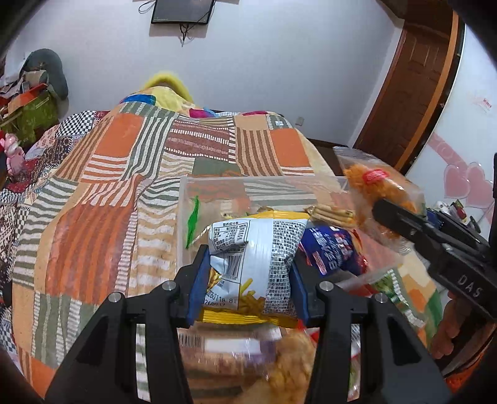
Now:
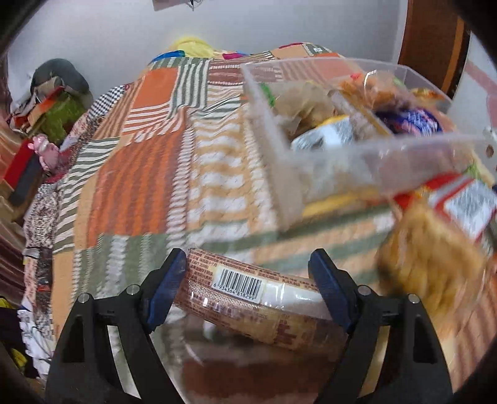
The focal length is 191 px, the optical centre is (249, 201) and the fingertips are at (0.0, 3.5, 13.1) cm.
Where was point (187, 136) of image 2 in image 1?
[132, 222]
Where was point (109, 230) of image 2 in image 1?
[67, 291]
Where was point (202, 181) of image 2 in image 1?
[139, 279]
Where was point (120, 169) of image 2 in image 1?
[75, 230]
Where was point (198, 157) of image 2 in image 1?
[137, 255]
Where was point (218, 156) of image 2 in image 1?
[152, 259]
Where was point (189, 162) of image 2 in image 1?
[130, 251]
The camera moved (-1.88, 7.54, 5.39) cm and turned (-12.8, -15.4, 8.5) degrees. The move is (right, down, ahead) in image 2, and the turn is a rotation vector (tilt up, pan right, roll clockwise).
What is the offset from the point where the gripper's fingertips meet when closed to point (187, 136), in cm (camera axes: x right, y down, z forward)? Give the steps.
In image 1: (132, 222)
Lens distortion: too large to triangulate
Depth ≈ 23.4 cm
Right of the camera ≈ -8.1 cm
Down from the camera ≈ -8.5 cm
From the fingertips = (right, down, depth) - fingertips = (-8.1, -8.5, 23.4) - (0.0, 3.5, 13.1) = (-8.1, -12.0, 10.3) cm
Between the fingers? no
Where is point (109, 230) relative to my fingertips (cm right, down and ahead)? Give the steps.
In image 1: (67, 291)
Lens distortion: too large to triangulate
Depth ≈ 16.4 cm
Right of the camera ≈ -15.0 cm
Down from the camera ≈ 3.1 cm
From the fingertips = (right, down, depth) - fingertips = (-15.0, 3.1, 16.4) - (0.0, 3.5, 13.1) = (-15.0, -0.4, 3.3) cm
Between the fingers? no
